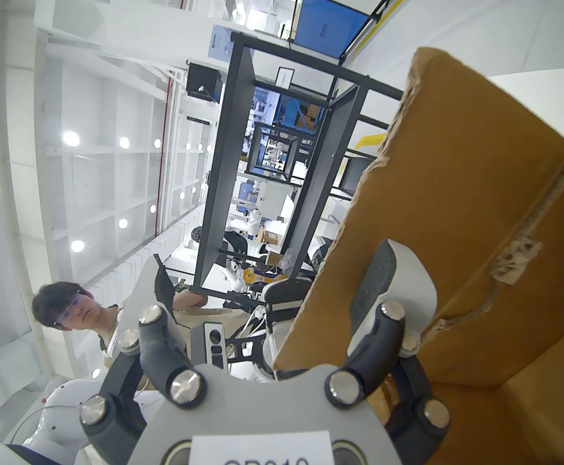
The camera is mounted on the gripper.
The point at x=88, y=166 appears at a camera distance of 3.74 metres.
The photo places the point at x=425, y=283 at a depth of 0.08 metres.
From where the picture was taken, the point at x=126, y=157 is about 4.52 metres away.
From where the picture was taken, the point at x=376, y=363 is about 0.06 metres away.
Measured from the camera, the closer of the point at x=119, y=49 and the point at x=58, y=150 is the point at x=119, y=49.
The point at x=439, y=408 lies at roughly 0.06 metres from the camera.
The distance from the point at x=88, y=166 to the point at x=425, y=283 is 5.16 metres.
